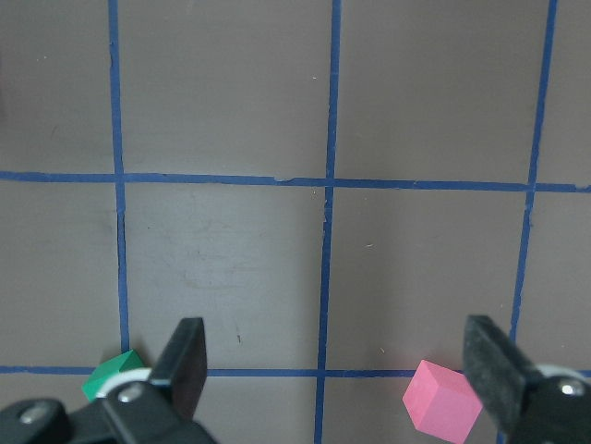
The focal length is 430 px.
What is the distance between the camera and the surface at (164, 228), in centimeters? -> 50.3 cm
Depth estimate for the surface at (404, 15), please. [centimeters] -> 47.3 cm
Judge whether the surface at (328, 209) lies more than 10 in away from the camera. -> Yes
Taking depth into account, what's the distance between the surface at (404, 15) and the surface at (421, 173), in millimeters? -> 175 mm
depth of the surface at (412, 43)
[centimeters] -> 47.8 cm
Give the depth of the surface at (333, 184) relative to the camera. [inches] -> 19.8 in
